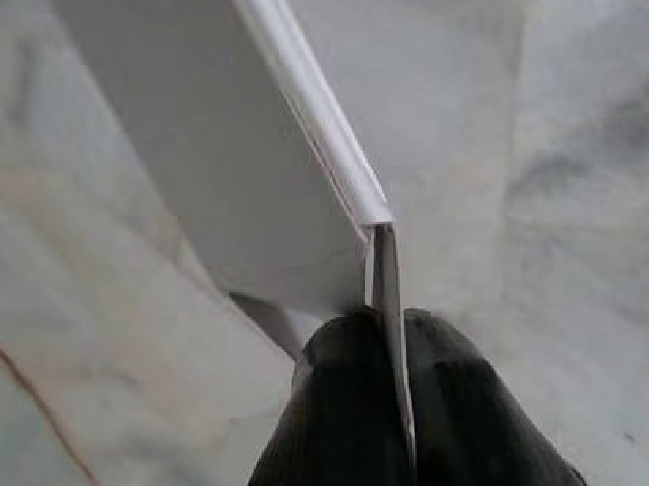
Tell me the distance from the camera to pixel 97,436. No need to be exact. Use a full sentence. Pixel 97,436 sits 64cm from the camera.
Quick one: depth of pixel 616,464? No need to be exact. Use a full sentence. The distance between the lens and pixel 616,464 is 61cm.
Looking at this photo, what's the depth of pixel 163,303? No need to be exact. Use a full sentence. The estimated depth of pixel 163,303 from the camera is 65cm.
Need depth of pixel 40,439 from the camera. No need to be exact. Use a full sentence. Seen from the camera, pixel 40,439 lies at a depth of 65cm.
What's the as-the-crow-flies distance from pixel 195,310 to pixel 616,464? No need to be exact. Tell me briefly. Straight-line distance, pixel 195,310 to pixel 616,464: 44cm.
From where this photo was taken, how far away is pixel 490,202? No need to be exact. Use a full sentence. Pixel 490,202 has a depth from the camera of 66cm.
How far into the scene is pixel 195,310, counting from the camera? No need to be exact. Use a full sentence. The estimated depth of pixel 195,310 from the camera is 65cm.
